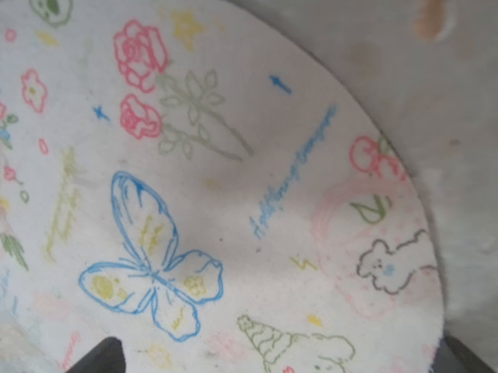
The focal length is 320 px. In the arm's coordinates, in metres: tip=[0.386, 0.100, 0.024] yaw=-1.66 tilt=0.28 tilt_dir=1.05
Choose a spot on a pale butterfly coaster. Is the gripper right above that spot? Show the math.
Pale butterfly coaster: at (187, 203)
Where the gripper would land: (289, 316)
Gap right in the image ≈ -0.033 m
Gap up in the image ≈ 0.034 m
Image right, in the arm's axes = (cos(yaw), sin(yaw)) = (cos(-1.66), sin(-1.66)) = (-0.089, -0.996)
Image up, in the arm's axes = (-sin(yaw), cos(yaw)) = (0.996, -0.089)
Move = gap right × image right + gap up × image up = -0.033 × (-0.089, -0.996) + 0.034 × (0.996, -0.089) = (0.037, 0.030) m
Target = tip + move = (0.386, 0.100) + (0.037, 0.030) = (0.423, 0.130) m
Length of the move = √(0.037² + 0.030²) = 0.048 m
Lined up (within 0.02 m)? 0.048 ≥ 0.02, so no
